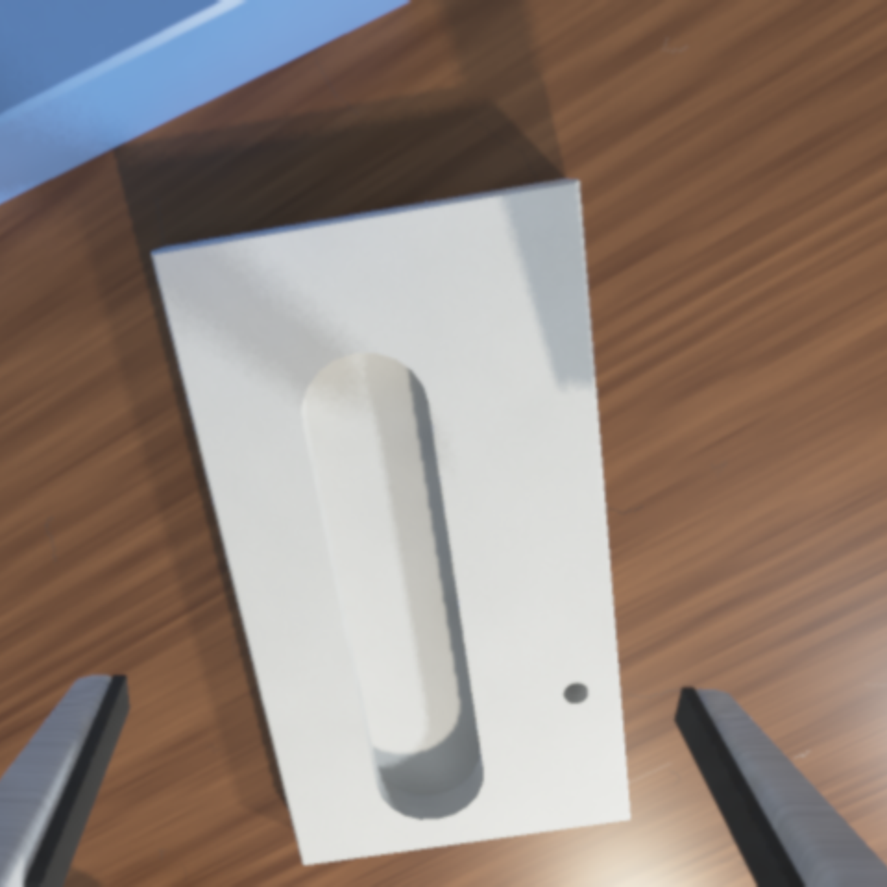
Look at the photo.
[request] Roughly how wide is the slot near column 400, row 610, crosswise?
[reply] 2 cm.
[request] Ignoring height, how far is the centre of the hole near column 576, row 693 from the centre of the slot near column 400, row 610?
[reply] 4 cm.
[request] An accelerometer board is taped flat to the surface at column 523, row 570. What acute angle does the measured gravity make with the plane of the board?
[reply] 90 degrees.
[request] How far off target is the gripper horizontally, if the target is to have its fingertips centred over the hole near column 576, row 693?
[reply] 4 cm.
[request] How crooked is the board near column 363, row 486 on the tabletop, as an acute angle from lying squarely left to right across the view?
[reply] 82 degrees.
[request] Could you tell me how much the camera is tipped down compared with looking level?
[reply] 71 degrees.
